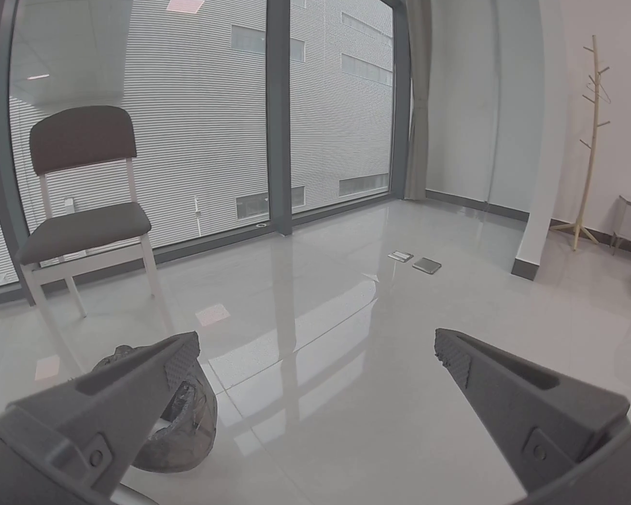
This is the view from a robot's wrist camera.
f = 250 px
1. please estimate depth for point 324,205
203.0 centimetres
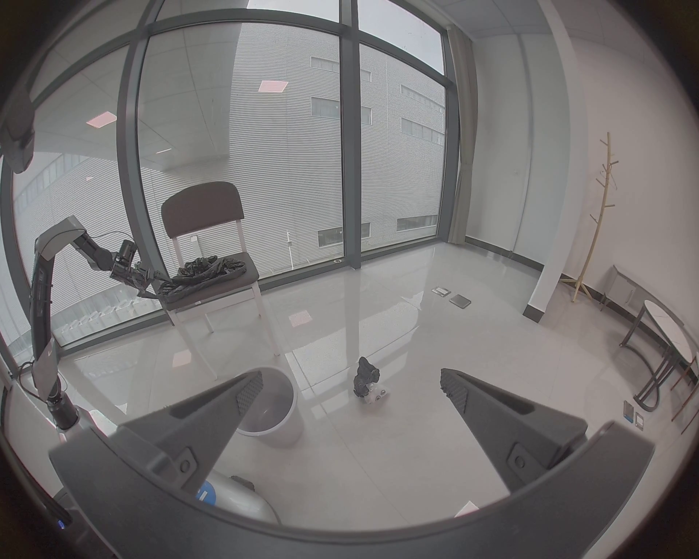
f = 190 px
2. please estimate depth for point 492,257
195.9 centimetres
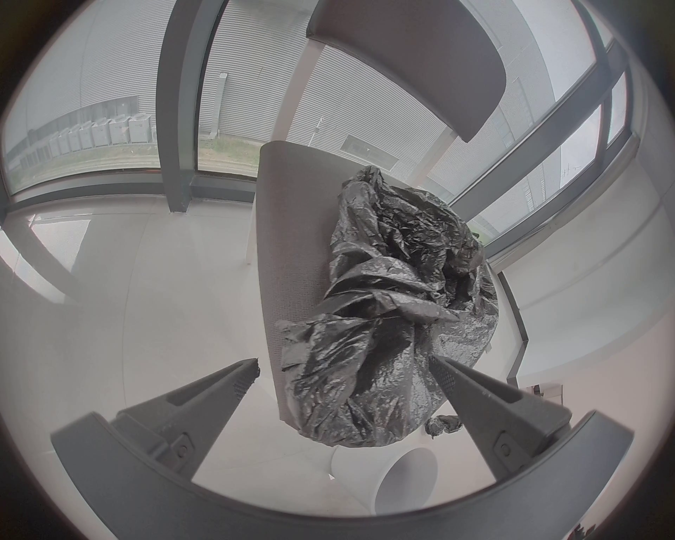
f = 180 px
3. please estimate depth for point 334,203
21.2 centimetres
